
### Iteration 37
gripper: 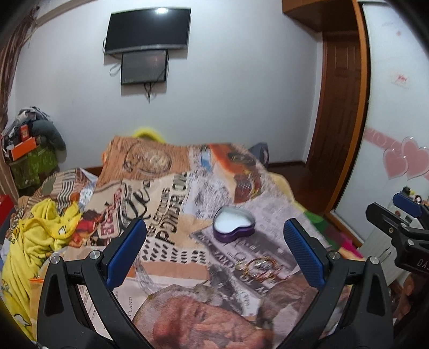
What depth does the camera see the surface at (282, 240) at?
0.33 meters
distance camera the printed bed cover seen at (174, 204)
0.43 meters

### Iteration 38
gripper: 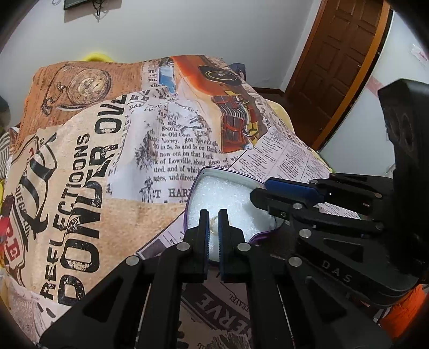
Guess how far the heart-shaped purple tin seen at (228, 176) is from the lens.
0.17 meters
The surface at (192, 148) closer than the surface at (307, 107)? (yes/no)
yes
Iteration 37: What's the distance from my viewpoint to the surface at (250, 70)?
1.38 meters
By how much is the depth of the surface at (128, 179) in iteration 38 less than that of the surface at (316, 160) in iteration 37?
1.76 meters

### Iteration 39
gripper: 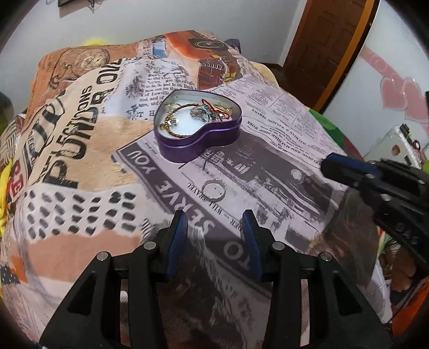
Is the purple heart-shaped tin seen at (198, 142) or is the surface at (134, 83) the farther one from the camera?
the surface at (134, 83)
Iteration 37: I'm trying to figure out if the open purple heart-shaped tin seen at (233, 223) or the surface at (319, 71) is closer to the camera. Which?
the open purple heart-shaped tin seen at (233, 223)
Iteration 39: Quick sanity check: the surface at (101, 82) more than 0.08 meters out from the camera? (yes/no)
yes
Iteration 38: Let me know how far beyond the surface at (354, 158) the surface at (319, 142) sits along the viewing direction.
0.21 meters
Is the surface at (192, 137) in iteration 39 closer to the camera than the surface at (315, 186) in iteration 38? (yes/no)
no
